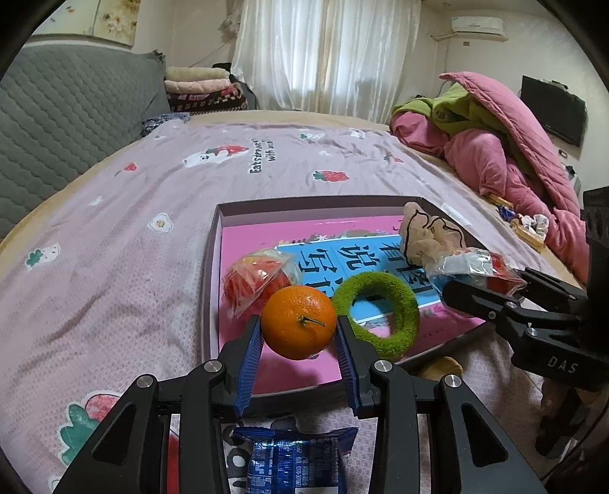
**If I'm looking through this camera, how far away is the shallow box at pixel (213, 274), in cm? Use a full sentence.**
The shallow box at pixel (213, 274) lies at roughly 19.1 cm from the camera.

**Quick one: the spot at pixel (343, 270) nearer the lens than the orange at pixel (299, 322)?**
no

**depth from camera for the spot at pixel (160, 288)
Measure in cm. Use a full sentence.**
From the lens, the spot at pixel (160, 288) is about 19.0 cm away.

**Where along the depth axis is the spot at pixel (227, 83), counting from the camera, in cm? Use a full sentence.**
The spot at pixel (227, 83) sits 133.9 cm from the camera.

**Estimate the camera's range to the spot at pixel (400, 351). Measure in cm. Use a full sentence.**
Measured from the camera, the spot at pixel (400, 351) is 13.8 cm away.

